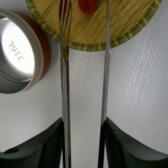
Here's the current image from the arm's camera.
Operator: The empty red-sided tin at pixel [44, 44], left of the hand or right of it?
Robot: Left
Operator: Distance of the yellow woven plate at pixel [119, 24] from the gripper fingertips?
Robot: 135 mm
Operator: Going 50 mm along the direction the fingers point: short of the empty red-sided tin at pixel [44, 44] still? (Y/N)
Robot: Y
